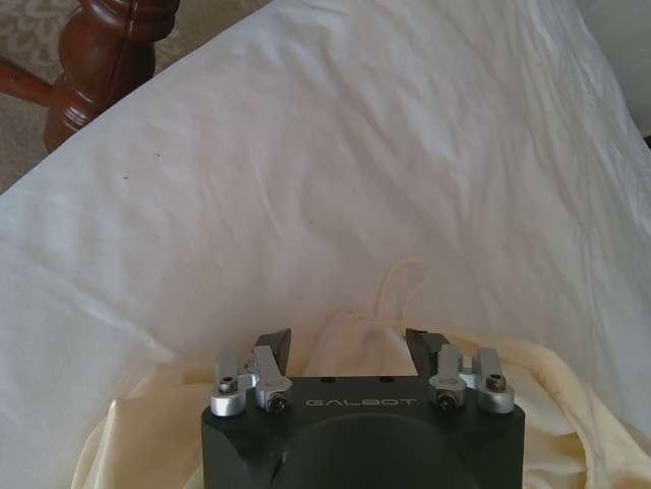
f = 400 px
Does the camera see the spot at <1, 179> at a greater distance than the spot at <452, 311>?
Yes.
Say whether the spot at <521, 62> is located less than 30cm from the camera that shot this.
No.
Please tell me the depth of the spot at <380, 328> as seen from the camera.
25.9cm.
